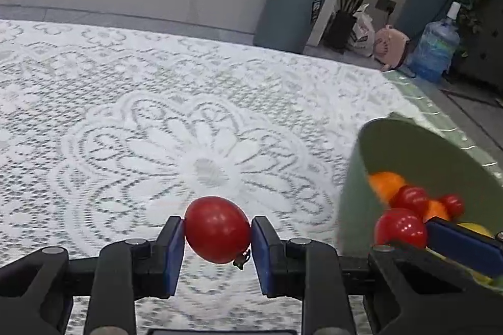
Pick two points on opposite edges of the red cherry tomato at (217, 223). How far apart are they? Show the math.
True size ≈ 2.7 cm
Endpoints: (217, 196), (217, 263)
Size in pixels = 263 - 196 = 67 px
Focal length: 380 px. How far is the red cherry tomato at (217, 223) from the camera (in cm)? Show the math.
Distance from the camera = focal length * true size / size in pixels = 380 * 2.7 / 67 = 15.3 cm
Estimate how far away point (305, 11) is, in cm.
160.3
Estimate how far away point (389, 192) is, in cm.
28.0
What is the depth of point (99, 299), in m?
0.073
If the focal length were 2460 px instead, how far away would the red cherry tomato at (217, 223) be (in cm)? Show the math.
Distance from the camera = focal length * true size / size in pixels = 2460 * 2.7 / 67 = 99.1 cm
